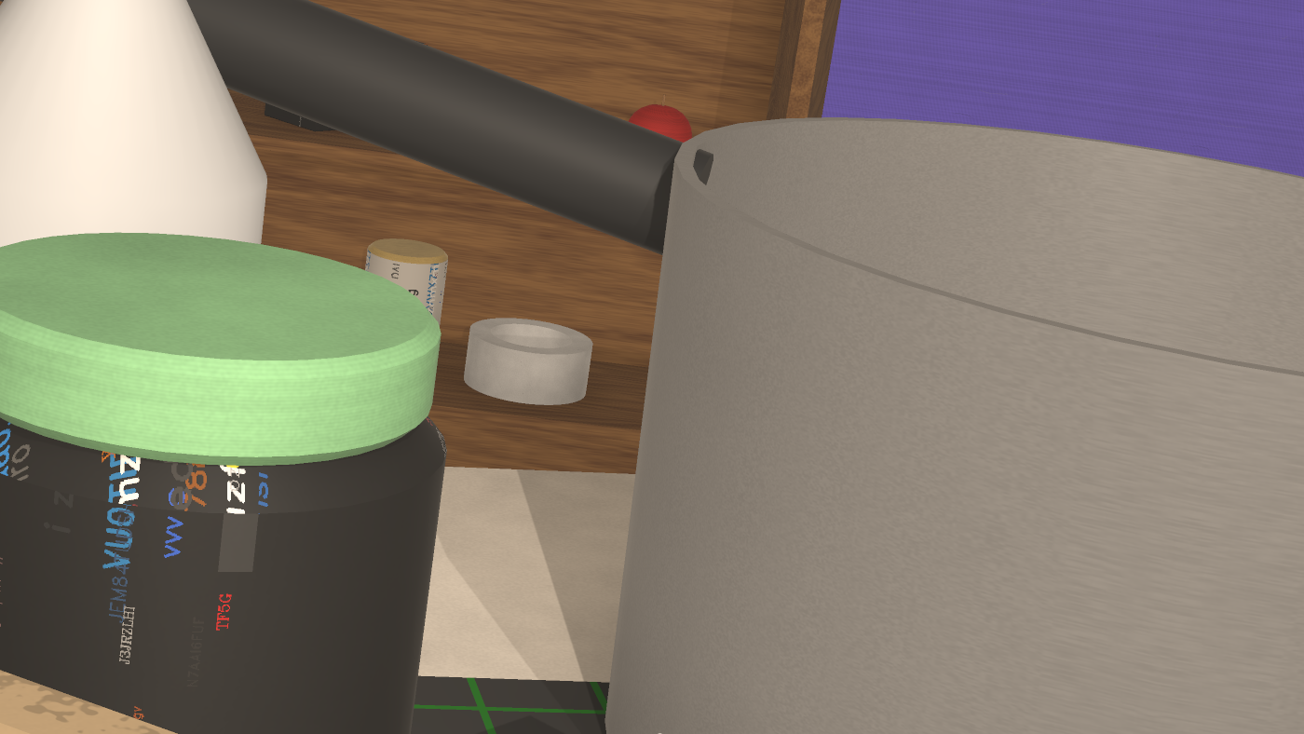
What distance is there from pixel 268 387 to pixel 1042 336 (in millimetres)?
117

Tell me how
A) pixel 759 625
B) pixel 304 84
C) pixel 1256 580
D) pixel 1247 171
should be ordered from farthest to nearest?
pixel 1247 171, pixel 304 84, pixel 759 625, pixel 1256 580

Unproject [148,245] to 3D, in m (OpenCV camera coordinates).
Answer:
(-0.078, -0.019, 0.360)

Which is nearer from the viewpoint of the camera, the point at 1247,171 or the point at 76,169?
the point at 76,169

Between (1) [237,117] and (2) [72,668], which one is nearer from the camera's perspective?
(2) [72,668]

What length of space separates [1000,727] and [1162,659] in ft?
0.093

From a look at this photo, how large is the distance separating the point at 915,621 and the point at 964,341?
0.047m

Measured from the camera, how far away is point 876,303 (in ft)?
1.200

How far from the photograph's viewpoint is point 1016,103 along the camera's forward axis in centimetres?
274.4

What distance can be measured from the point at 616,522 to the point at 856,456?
0.214 meters

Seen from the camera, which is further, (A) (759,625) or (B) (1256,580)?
(A) (759,625)

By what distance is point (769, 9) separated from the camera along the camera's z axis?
218.1 cm

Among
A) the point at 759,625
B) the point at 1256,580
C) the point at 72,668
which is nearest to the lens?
the point at 72,668

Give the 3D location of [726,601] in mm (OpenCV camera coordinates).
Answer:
(13, 40, 400)

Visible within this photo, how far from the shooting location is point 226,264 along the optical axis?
14.03 inches

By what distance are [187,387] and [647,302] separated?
194.9 centimetres

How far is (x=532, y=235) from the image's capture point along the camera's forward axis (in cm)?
222.9

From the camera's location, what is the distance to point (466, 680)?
0.475m

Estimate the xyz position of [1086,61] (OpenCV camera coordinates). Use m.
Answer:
(0.512, -0.359, 2.735)

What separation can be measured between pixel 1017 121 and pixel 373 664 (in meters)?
2.484

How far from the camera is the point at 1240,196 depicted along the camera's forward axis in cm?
52.8

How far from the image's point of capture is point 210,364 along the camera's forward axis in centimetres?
30.8

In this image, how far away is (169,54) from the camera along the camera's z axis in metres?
0.382
